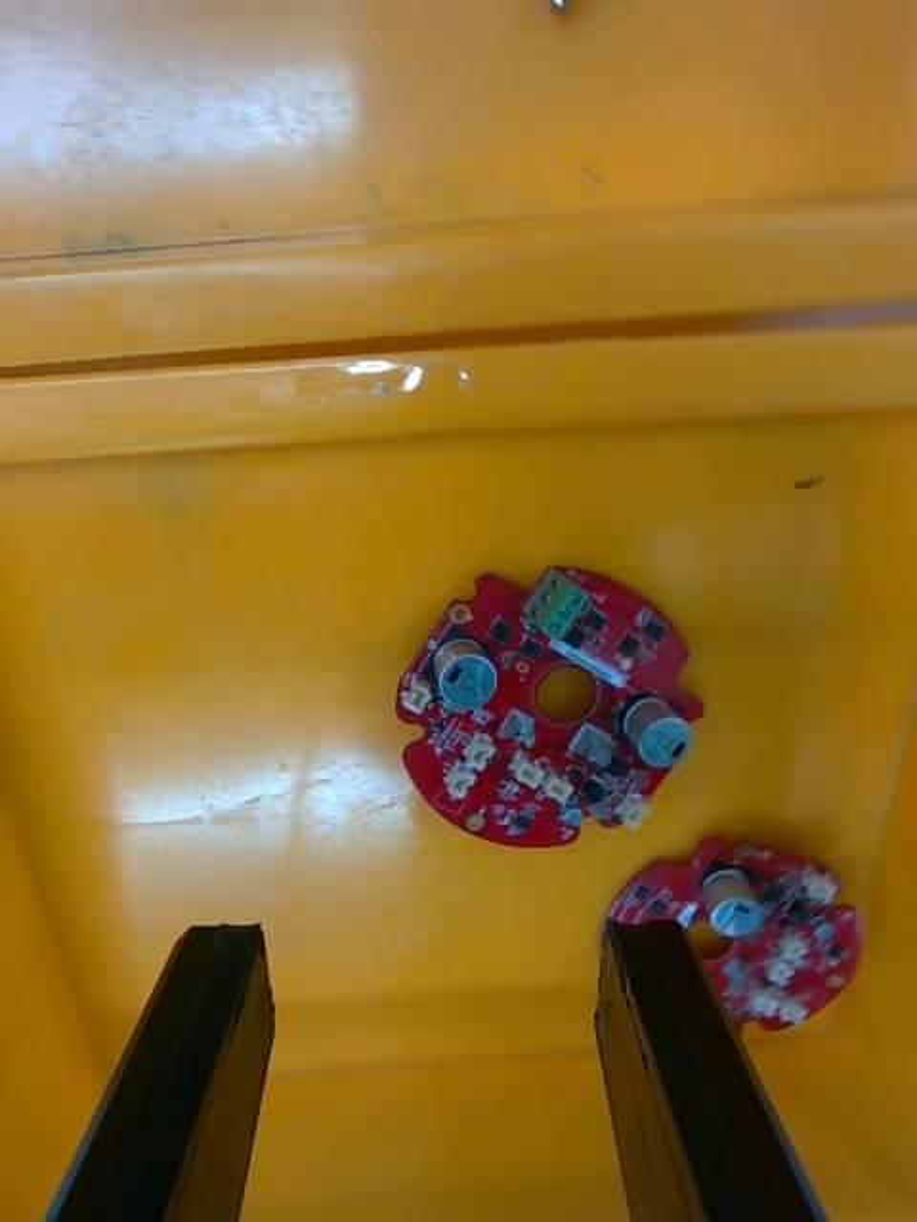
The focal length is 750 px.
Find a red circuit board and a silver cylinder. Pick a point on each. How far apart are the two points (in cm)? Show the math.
Red circuit board: at (801, 951), depth ≈ 26.4 cm
Silver cylinder: at (730, 902), depth ≈ 24.6 cm
Gap across the image ≈ 4.1 cm
Depth gap = 26.4 - 24.6 = 1.8 cm
Distance = √(gap across the image² + depth gap²) = √(4.1² + 1.8²) = 4.5 cm
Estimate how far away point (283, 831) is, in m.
0.255
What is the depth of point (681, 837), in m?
0.261
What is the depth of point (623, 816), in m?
0.236
